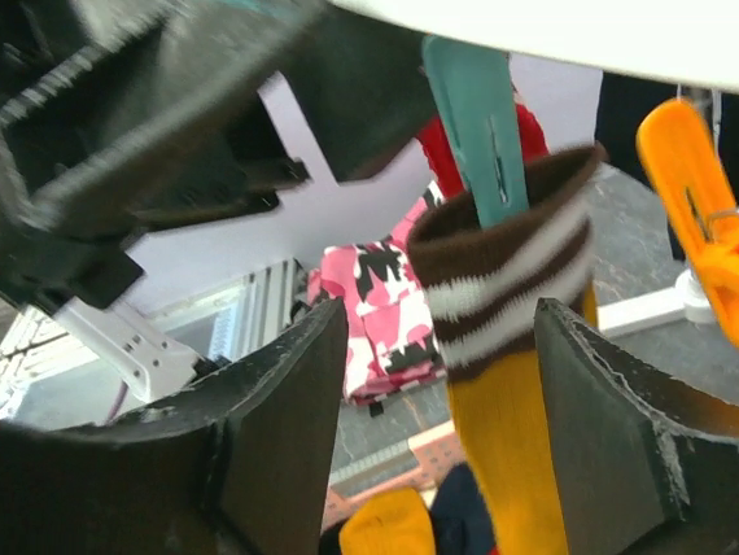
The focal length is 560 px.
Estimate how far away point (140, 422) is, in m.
0.07
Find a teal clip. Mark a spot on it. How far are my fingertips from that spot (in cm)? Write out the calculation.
Where the fingertips would meet: pixel (441, 308), depth ≈ 15.0 cm
Teal clip: pixel (467, 68), depth ≈ 14.9 cm
Ahead = object depth - fingertip depth = 14.9 - 15.0 = -0.1 cm
Right of the fingertips ≈ 0.7 cm
Down from the fingertips ≈ -6.4 cm
Distance = √(ahead² + right² + down²) = √((-0.1)² + 0.7² + (-6.4)²) = 6.4 cm
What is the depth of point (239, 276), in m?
0.91
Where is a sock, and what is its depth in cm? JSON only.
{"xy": [387, 528], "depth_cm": 49.6}
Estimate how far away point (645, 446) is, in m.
0.07
